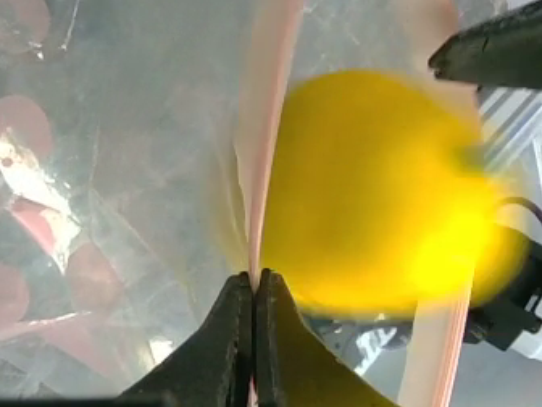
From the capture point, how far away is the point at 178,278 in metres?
0.432

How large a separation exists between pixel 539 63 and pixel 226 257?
320 mm

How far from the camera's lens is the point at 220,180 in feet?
1.440

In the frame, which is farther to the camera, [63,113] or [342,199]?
[63,113]

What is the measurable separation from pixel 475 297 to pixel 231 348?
1.281 ft

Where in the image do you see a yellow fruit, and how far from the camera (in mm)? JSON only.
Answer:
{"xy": [381, 196], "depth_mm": 159}

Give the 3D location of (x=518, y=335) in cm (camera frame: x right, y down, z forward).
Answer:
(17.4, 9.3, 44.6)

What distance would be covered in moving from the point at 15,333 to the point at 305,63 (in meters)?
0.271

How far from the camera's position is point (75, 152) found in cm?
36.5

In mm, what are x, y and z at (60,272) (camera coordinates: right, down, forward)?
(-125, 41, 375)

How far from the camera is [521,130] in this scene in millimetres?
684

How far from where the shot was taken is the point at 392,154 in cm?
15.9

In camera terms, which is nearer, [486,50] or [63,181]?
[486,50]

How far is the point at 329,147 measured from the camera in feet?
0.536

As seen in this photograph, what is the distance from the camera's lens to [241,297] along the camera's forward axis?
126 millimetres

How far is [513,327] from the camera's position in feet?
1.461

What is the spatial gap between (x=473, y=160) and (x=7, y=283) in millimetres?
285

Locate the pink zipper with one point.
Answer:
(276, 58)

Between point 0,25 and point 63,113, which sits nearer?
point 0,25
